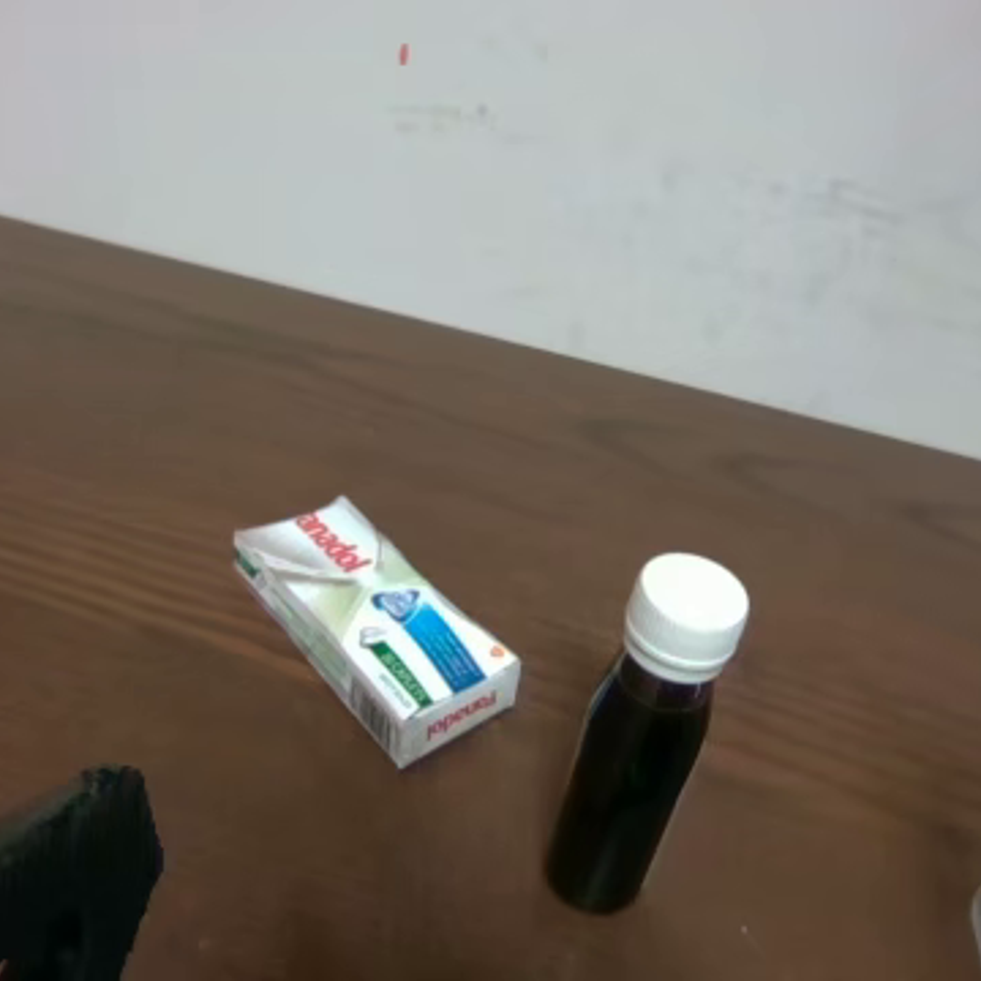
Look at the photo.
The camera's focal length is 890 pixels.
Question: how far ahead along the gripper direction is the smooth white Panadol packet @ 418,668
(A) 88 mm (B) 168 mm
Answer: (B) 168 mm

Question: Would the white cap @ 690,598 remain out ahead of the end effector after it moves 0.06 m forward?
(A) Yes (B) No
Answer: (A) Yes

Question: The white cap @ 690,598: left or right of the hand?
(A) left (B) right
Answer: (B) right

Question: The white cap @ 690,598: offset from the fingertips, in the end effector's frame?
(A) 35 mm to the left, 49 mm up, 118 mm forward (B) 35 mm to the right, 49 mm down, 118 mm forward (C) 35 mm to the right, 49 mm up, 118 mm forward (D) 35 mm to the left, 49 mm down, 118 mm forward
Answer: (B) 35 mm to the right, 49 mm down, 118 mm forward

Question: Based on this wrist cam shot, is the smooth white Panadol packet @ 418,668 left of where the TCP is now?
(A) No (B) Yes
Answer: (B) Yes

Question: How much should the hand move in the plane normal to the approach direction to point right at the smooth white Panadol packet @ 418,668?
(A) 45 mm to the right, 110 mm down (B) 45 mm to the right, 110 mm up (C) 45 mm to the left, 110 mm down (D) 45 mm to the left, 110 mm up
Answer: (C) 45 mm to the left, 110 mm down

